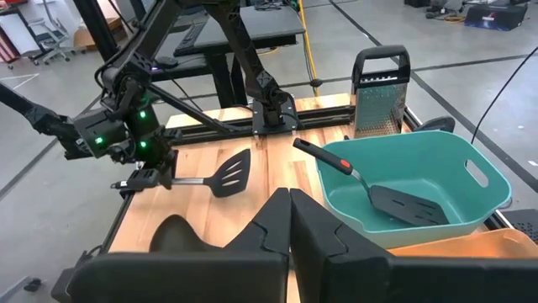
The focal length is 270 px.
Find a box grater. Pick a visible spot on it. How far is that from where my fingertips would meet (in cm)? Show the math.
Where the fingertips would meet: pixel (293, 200), depth ≈ 10.9 cm
Box grater: pixel (380, 87), depth ≈ 58.4 cm
Forward = object depth - fingertip depth = 58.4 - 10.9 = 47.5 cm
Right of the fingertips ≈ 23.4 cm
Down from the fingertips ≈ -16.1 cm
Straight-line distance = sqrt(forward^2 + right^2 + down^2) = sqrt(47.5^2 + 23.4^2 + (-16.1)^2) = 55.3 cm
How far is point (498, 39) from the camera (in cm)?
321.0
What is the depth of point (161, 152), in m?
0.56
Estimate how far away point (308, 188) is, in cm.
61.2
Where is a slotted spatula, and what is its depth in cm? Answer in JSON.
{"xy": [417, 210], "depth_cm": 50.0}
